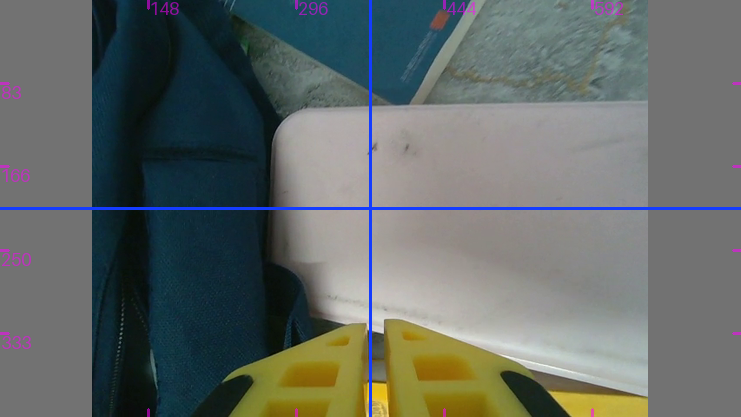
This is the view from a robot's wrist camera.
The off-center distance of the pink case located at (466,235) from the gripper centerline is 3.2 cm to the right.
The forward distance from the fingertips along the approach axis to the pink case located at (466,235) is 3.4 cm.
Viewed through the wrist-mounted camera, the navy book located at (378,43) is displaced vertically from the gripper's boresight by 7.3 cm up.
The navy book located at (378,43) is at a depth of 14.8 cm.
